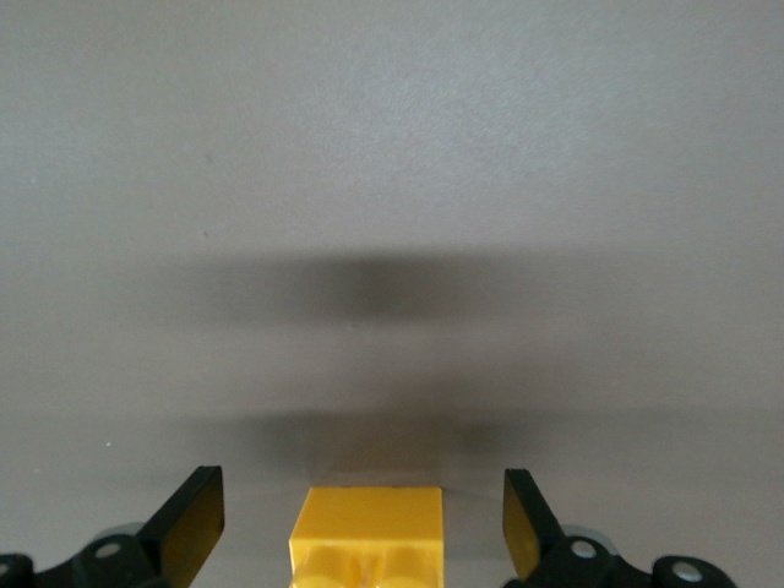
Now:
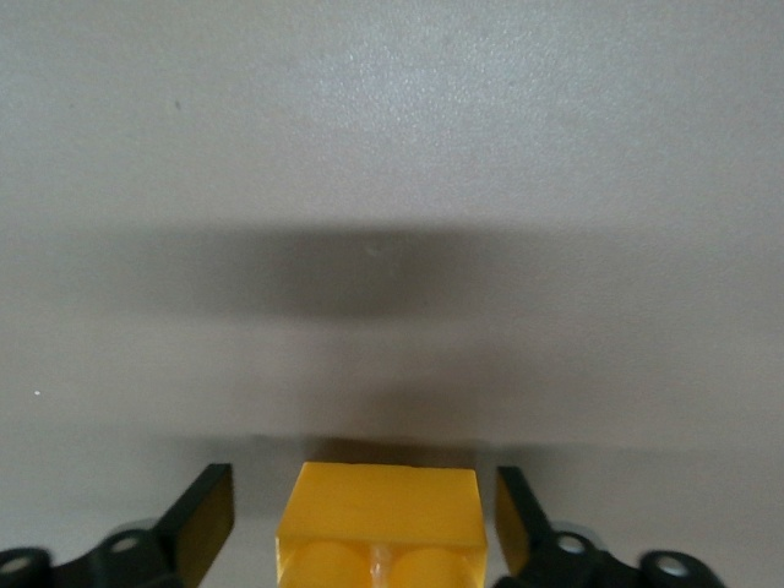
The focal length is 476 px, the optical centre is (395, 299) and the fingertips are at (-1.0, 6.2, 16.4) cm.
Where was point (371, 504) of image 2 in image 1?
[362, 520]
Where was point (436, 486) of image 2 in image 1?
[412, 504]
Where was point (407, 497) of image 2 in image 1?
[389, 514]
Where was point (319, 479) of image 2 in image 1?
[322, 499]
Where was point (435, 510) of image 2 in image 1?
[410, 522]
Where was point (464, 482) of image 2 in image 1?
[432, 498]
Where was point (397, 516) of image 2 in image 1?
[381, 528]
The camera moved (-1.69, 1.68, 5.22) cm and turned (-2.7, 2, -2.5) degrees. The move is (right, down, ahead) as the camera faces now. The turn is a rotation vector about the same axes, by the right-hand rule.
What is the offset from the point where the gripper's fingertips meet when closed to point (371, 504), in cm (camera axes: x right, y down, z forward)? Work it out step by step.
Match in image 1: (362, 520)
Lens distortion: small
Without the rotation = (362, 520) rotated by (2.7, -2, 2.5) degrees = (337, 492)
Shift in x = 337 - 371 = -34 px
Pixels from centre = 337 - 395 = -58 px
Depth = (focal length × move right - pixels from centre × move ahead) / shift = (476 × (-1.69) - (-58) × 5.22) / (-34) = (-804.44 - (-302.76)) / (-34) = -501.68 / (-34) = 14.8 cm
Right of the camera = (x - centre x) × depth / focal length = (371 - 395) × 14.8 / 476 = -0.7 cm
Down from the camera = (y - centre y) × depth / focal length = (504 - 299) × 14.8 / 476 = 6.4 cm
Offset = (right, down, depth) - fingertips = (-0.7, 6.4, 14.8) - (-1.0, 6.2, 16.4) = (0.3, 0.2, -1.6) cm
Is that point where the fingertips would close? yes
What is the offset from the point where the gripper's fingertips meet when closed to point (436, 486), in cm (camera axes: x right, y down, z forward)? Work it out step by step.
Match in image 1: (412, 504)
Lens distortion: small
Without the rotation = (412, 504) rotated by (2.7, -2, 2.5) degrees = (387, 478)
Shift in x = 387 - 436 = -49 px
Pixels from centre = 387 - 395 = -8 px
Depth = (focal length × move right - pixels from centre × move ahead) / shift = (476 × (-1.69) - (-8) × 5.22) / (-49) = (-804.44 - (-41.76)) / (-49) = -762.68 / (-49) = 15.6 cm
Right of the camera = (x - centre x) × depth / focal length = (436 - 395) × 15.6 / 476 = 1.3 cm
Down from the camera = (y - centre y) × depth / focal length = (486 - 299) × 15.6 / 476 = 6.1 cm
Offset = (right, down, depth) - fingertips = (1.3, 6.1, 15.6) - (-1.0, 6.2, 16.4) = (2.3, -0.1, -0.8) cm
Is that point where the fingertips would close? maybe
